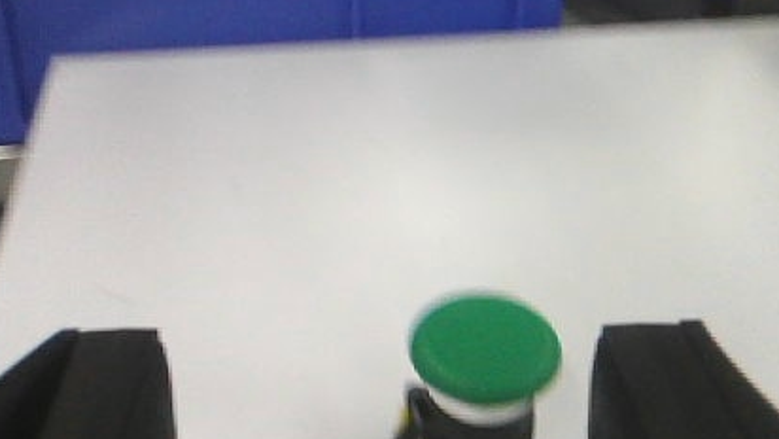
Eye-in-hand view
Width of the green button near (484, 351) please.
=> around 36 mm
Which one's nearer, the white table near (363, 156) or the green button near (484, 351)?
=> the green button
